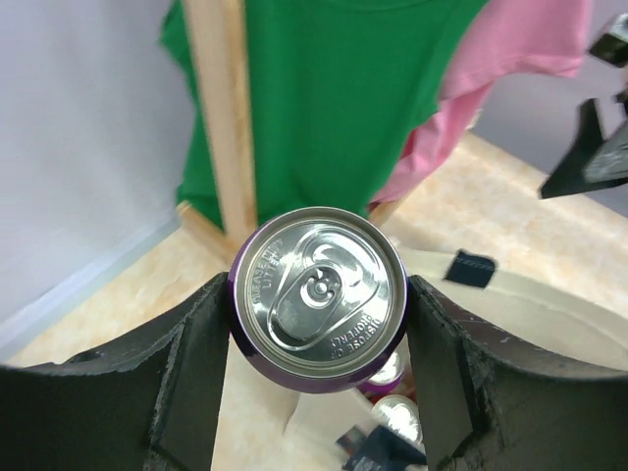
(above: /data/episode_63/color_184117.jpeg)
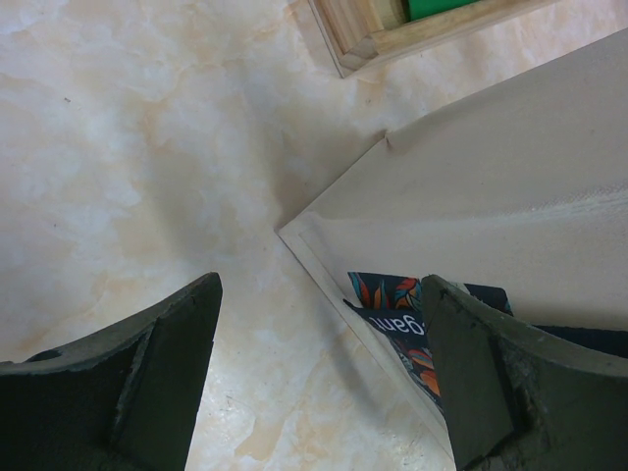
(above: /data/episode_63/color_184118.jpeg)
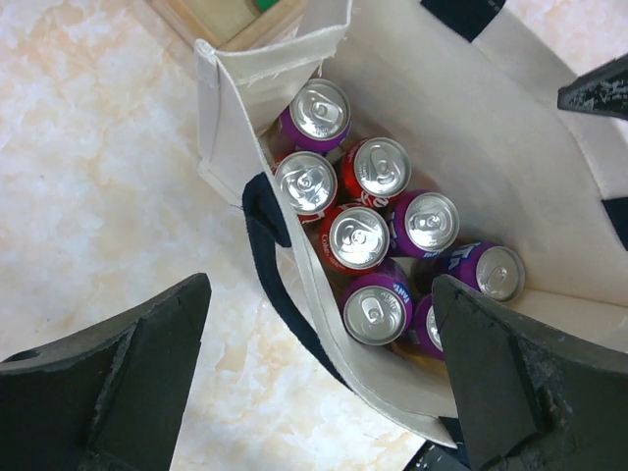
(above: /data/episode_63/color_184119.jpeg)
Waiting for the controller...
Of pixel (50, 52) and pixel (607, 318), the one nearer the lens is pixel (607, 318).
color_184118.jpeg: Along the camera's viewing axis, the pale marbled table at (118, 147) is 249 mm out.
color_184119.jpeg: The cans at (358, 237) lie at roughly 331 mm from the camera.
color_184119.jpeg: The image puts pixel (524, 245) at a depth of 355 mm.
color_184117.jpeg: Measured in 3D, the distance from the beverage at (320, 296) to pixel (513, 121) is 832 mm.
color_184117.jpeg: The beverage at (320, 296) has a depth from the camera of 125 mm.
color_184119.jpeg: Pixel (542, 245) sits 338 mm from the camera.
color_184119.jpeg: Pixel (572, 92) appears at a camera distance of 183 mm.
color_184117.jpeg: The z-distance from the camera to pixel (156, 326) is 95 mm.
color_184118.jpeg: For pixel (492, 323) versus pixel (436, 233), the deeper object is pixel (436, 233).
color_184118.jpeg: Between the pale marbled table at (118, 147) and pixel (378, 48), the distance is 198 mm.
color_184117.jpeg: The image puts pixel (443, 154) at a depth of 552 mm.
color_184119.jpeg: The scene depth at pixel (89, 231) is 390 mm.
